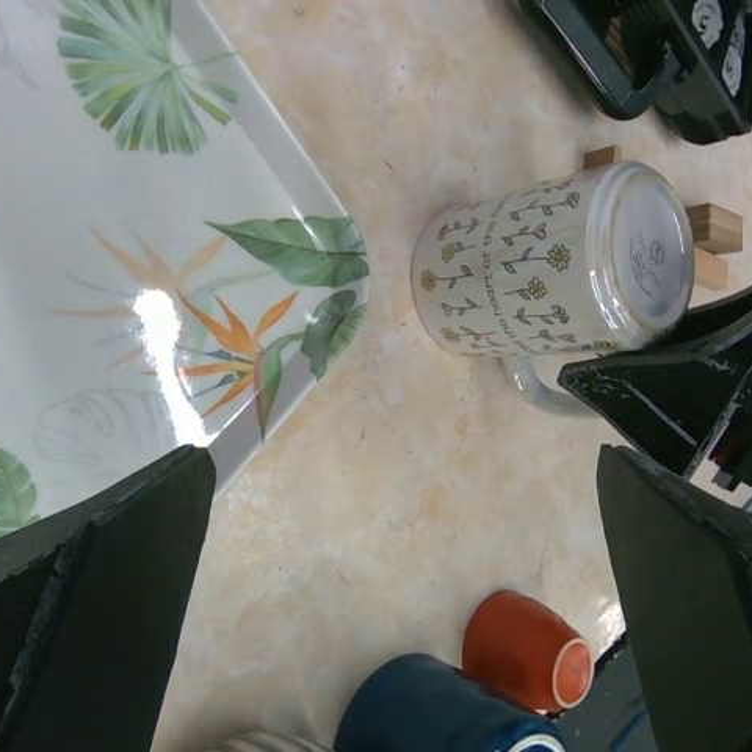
Which direction, left or right, would you tug the mug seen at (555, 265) to get it farther from the middle of the image? Format: JSON
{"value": "right"}
With the camera held level facing south, which way from centre lies the tray seen at (47, 265), west or east? Format: JSON
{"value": "east"}
